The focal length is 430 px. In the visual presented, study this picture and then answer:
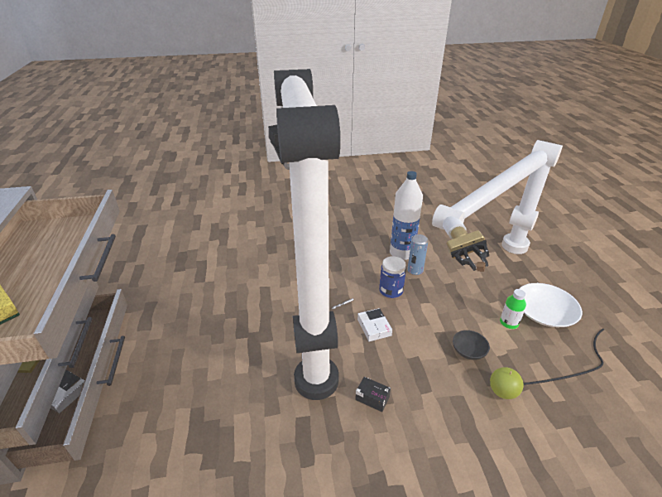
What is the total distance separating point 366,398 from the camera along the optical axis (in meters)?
1.017

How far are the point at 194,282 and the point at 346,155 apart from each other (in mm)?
1084

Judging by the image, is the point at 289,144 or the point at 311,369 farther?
the point at 311,369

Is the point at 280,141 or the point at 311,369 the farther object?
the point at 311,369

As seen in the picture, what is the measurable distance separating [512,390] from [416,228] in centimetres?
59.6

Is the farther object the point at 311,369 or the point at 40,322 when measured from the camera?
the point at 311,369

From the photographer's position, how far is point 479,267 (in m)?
1.066

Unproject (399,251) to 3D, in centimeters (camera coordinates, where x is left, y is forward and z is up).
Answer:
(-23.5, 146.8, -1.0)

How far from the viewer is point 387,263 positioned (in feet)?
4.220

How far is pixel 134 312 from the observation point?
1.285m

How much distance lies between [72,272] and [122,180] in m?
1.283

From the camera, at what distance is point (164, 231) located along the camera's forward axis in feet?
5.334

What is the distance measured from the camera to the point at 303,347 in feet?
3.077

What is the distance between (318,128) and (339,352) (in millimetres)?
695

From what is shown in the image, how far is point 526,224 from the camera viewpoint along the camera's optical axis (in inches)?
56.46

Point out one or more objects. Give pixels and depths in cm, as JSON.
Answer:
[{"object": "bottle", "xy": [405, 216], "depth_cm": 137.9}, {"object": "jar", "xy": [392, 277], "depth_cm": 127.3}, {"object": "bowl", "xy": [550, 306], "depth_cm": 129.8}]

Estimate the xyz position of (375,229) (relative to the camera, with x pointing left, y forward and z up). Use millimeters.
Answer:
(-170, 1636, 75)

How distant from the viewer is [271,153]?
6.802 feet
